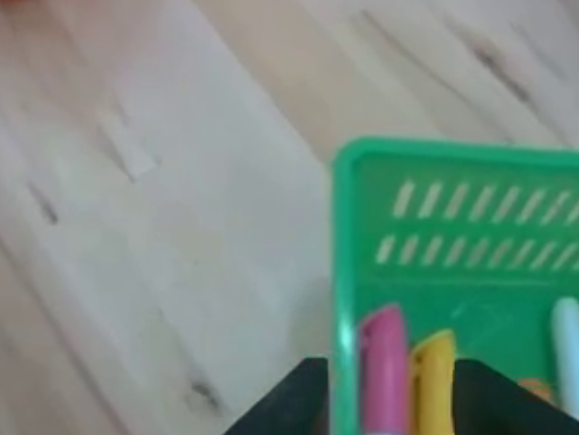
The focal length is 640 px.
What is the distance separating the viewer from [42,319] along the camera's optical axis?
0.189m

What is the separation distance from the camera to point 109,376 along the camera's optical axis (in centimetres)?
18.3

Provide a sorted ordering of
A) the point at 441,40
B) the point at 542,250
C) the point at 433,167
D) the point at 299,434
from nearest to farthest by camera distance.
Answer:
the point at 299,434 → the point at 433,167 → the point at 542,250 → the point at 441,40

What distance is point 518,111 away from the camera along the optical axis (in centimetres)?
23.2

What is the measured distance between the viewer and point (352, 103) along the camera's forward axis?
22.8cm

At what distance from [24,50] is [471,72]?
0.157 m

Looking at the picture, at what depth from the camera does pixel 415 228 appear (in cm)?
17.3

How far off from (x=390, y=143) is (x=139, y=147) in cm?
9.5

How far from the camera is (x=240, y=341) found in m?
0.189

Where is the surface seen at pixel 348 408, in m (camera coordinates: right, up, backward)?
(0.012, -0.039, -0.127)

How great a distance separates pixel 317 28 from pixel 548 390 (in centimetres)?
14.9

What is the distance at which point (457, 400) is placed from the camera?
0.097 meters

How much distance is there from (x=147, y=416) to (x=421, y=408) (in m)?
0.076

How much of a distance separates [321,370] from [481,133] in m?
0.153

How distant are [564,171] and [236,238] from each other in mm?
99

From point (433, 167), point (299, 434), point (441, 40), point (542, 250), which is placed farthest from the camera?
point (441, 40)

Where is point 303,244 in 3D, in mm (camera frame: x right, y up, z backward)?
(5, -9, -204)

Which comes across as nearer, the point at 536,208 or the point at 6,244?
the point at 536,208

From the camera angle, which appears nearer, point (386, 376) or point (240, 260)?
point (386, 376)

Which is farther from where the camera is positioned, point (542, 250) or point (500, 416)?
point (542, 250)

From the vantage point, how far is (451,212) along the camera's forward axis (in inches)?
6.63

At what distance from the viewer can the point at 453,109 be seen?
23.0 cm

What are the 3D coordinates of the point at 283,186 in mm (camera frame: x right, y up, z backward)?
(-1, 10, -212)
